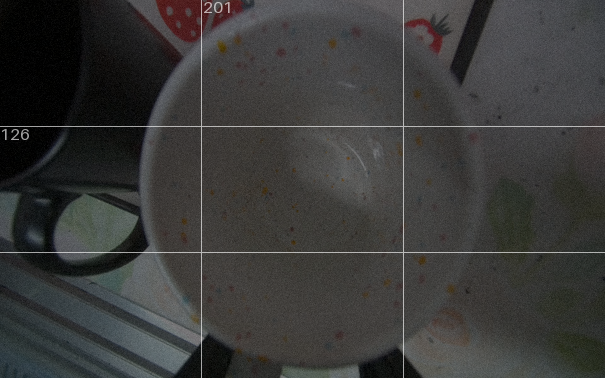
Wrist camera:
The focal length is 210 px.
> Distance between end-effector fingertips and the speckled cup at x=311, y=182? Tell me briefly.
2.8 inches in a straight line.
